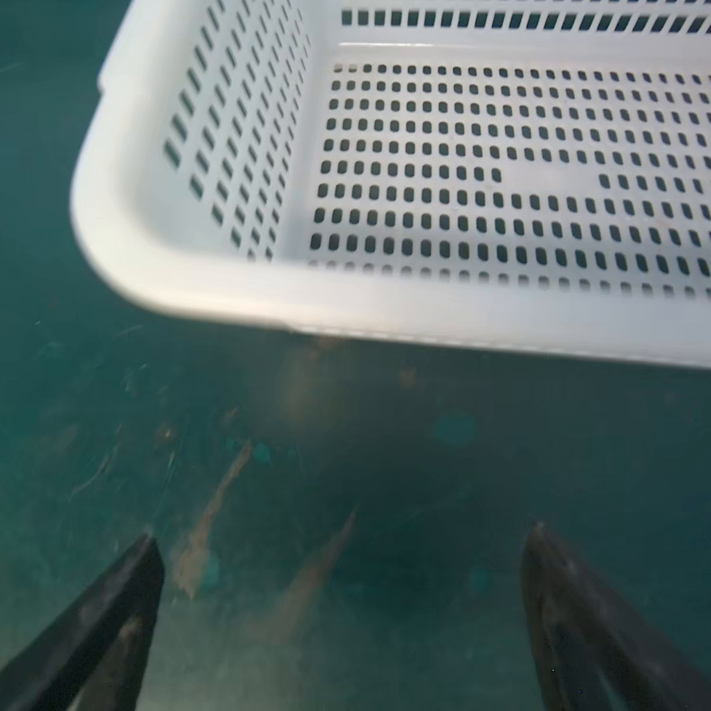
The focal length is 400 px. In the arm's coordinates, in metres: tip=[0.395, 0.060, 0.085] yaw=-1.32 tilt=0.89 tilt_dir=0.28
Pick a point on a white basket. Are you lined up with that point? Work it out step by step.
White basket: pixel (184, 289)
Where the gripper would land if it went straight down: (323, 549)
Gap right in the picture ≈ -0.028 m
Gap up in the picture ≈ 0.052 m
Picture right, in the arm's axes = (cos(yaw), sin(yaw)) = (cos(-1.32), sin(-1.32)) = (0.248, -0.969)
Picture up, in the arm's axes = (-sin(yaw), cos(yaw)) = (0.969, 0.248)
Move = gap right × picture right + gap up × picture up = -0.028 × (0.248, -0.969) + 0.052 × (0.969, 0.248) = (0.043, 0.040) m
Target = tip + move = (0.395, 0.060) + (0.043, 0.040) = (0.438, 0.100) m
Length of the move = √(0.043² + 0.040²) = 0.059 m
Lined up (within 0.02 m)? 0.059 ≥ 0.02, so no
